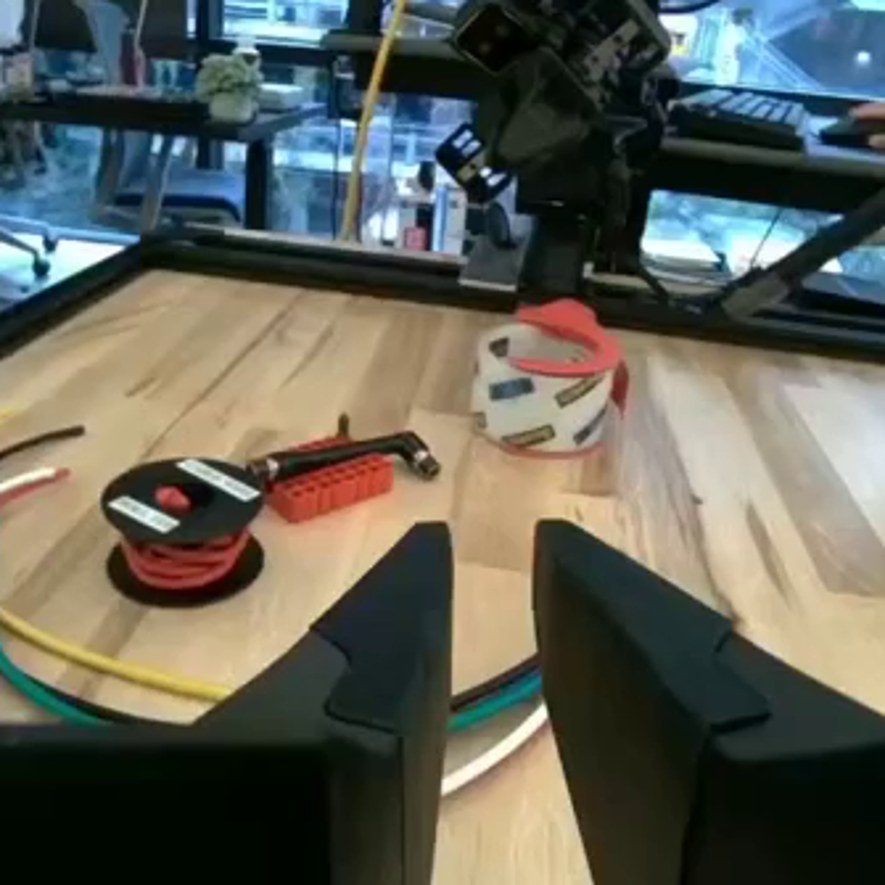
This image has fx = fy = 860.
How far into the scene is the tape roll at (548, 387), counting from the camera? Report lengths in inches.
19.0

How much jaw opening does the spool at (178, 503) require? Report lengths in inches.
2.0

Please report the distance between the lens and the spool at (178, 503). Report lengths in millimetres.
361

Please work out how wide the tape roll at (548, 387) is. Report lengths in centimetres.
9.1

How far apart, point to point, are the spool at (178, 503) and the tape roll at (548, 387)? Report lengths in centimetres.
22.1

